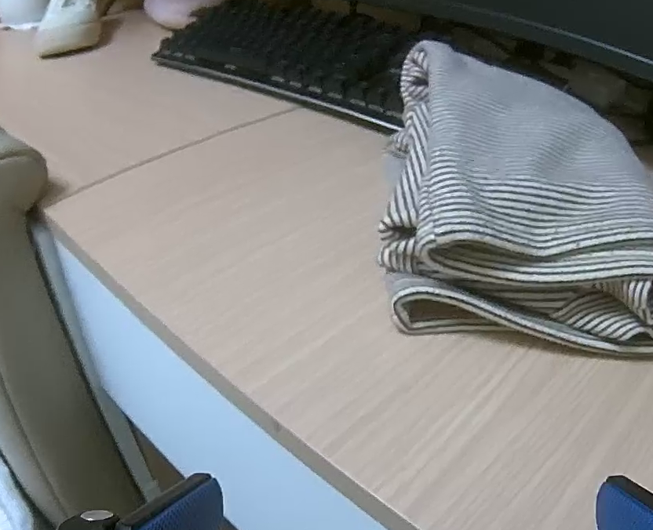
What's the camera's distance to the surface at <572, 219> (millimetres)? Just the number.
254
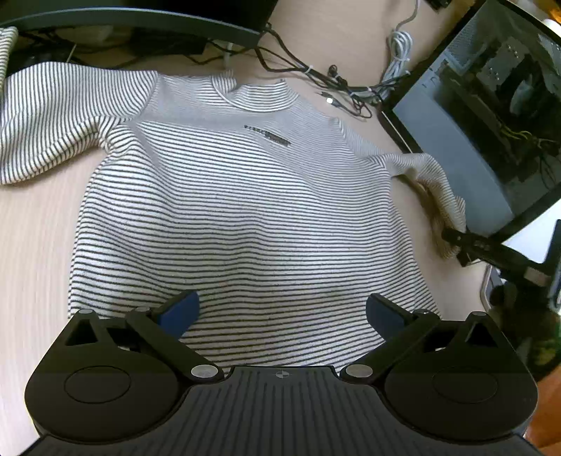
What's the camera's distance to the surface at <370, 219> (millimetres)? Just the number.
254
